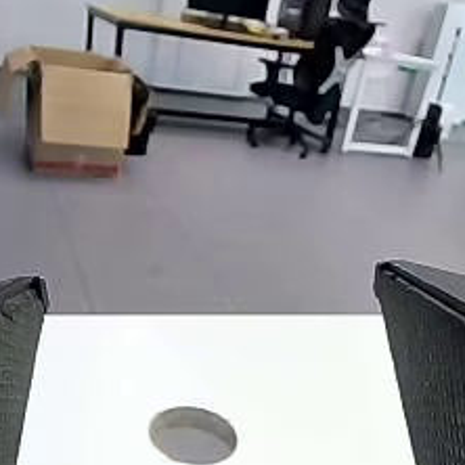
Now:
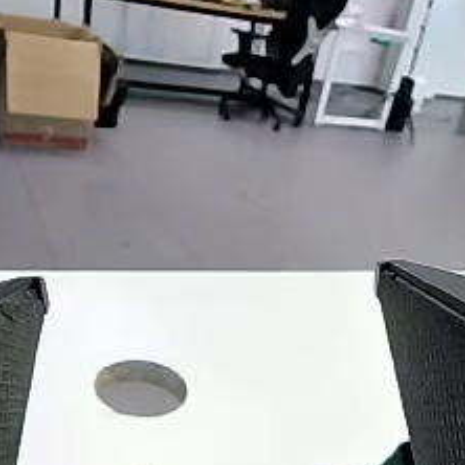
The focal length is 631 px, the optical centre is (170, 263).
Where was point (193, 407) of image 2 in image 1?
[243, 455]
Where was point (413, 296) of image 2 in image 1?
on the gripper
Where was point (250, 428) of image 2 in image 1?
out of view
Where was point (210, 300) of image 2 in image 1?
[253, 347]
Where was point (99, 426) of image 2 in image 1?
out of view
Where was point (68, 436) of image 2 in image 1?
out of view
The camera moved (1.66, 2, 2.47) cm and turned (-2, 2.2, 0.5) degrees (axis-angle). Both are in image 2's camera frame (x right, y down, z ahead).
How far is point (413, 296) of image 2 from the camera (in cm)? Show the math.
Match in image 1: it moves with the camera, so can't triangulate
Estimated depth ≈ 8.5 cm
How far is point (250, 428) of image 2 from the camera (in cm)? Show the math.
Match in image 1: out of view, so can't triangulate
Estimated depth ≈ 37.0 cm
